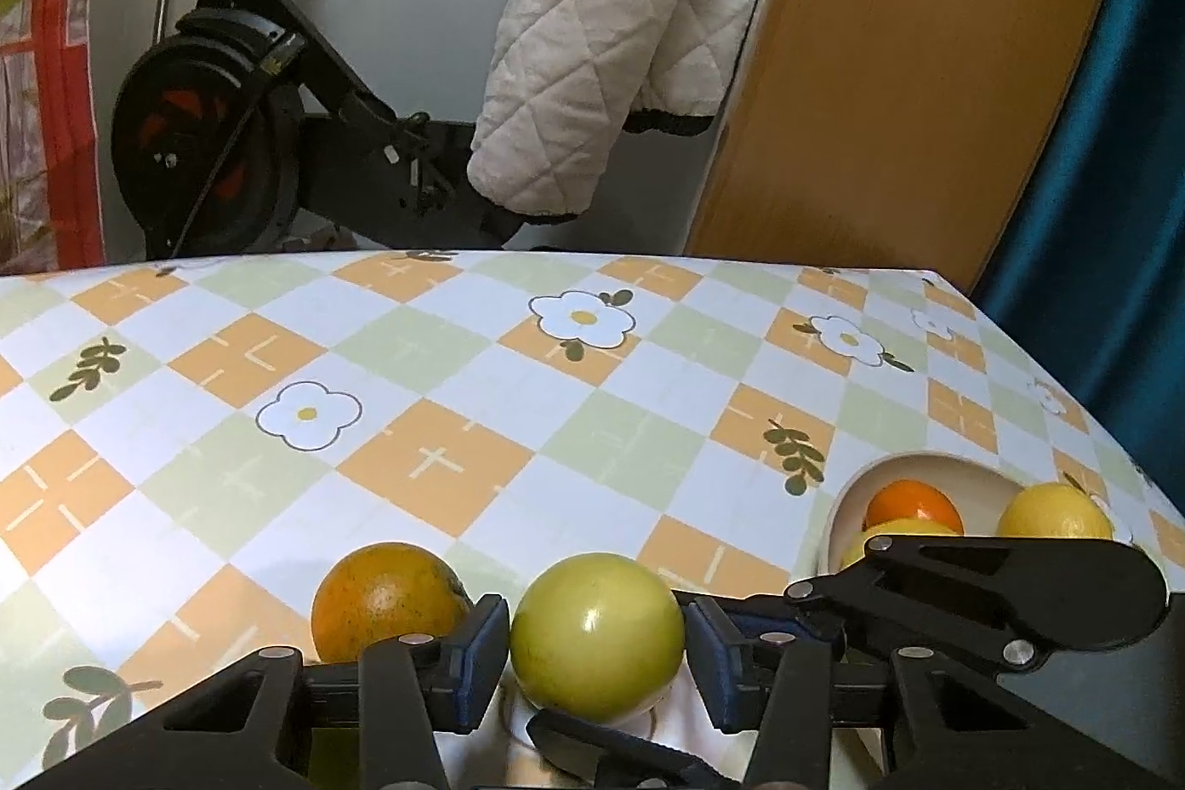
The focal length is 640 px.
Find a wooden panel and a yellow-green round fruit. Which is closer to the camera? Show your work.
Wooden panel: pixel (899, 71), depth ≈ 46.5 cm
Yellow-green round fruit: pixel (595, 635), depth ≈ 14.3 cm
Depths: 14.3 < 46.5
Closer: yellow-green round fruit
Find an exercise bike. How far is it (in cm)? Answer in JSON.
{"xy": [253, 140], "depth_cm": 85.8}
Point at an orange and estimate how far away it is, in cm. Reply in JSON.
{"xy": [387, 601], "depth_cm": 14.7}
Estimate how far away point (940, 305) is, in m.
0.50
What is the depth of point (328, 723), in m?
0.10
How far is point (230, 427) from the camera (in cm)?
22.3
